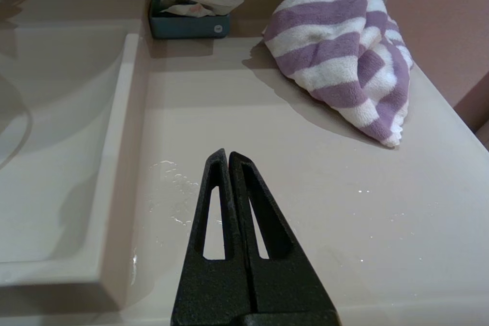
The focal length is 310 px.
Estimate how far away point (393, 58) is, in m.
0.342
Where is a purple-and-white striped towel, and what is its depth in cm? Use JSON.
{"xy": [334, 41], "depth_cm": 32.4}
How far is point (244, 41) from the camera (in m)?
0.455
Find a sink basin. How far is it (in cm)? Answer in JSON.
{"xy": [18, 98], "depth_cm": 41.1}
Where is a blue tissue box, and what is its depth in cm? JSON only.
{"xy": [170, 25], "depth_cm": 42.5}
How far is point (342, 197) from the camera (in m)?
0.291
